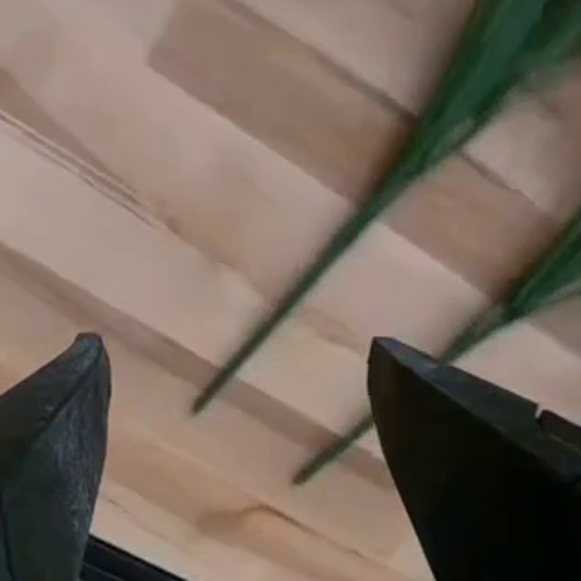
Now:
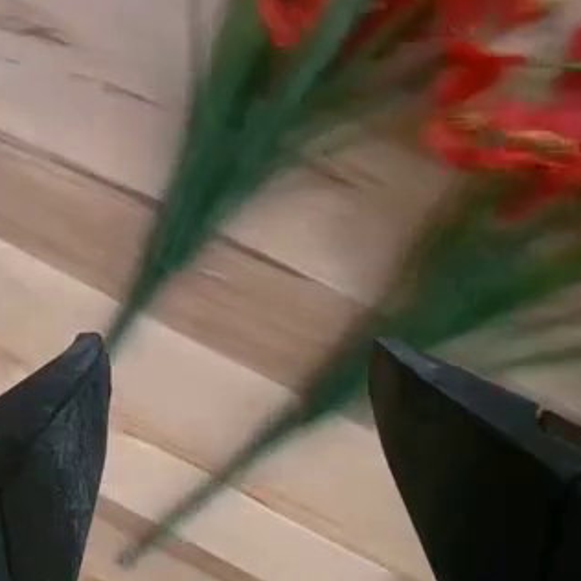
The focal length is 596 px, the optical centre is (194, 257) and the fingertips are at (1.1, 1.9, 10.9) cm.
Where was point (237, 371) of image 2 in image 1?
[445, 277]
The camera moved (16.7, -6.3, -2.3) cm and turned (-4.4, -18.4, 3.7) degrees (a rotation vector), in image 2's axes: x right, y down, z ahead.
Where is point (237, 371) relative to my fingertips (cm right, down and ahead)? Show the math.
Same point in image 1: (445, 277)
Lens distortion: small
Corrected for the turn = (445, 277) rotated by (4.4, 18.4, -3.7) degrees = (716, 203)
Shift in x = 716 − 237 = 479 px
Pixels from centre = 716 − 194 = 522 px
Depth = (focal length × move right − pixels from centre × move ahead) / shift = (596 × 16.7 − 522 × (-2.3)) / 479 = (9953.2 − (-1200.6)) / 479 = 11153.8 / 479 = 23.3 cm
Right of the camera = (x − centre x) × depth / focal length = (237 − 194) × 23.3 / 596 = 1.7 cm
Down from the camera = (y − centre y) × depth / focal length = (371 − 257) × 23.3 / 596 = 4.5 cm
Offset = (right, down, depth) − fingertips = (1.7, 4.5, 23.3) − (1.1, 1.9, 10.9) = (0.6, 2.6, 12.4) cm
Would closing now pinch that exact spot? no
